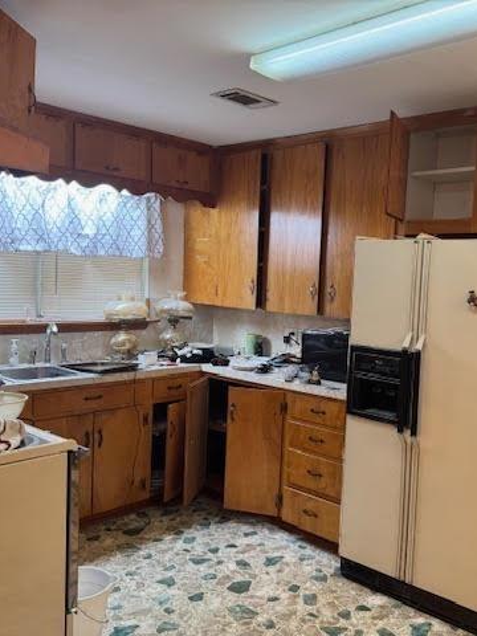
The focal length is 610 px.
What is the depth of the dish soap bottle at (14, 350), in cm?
360.0
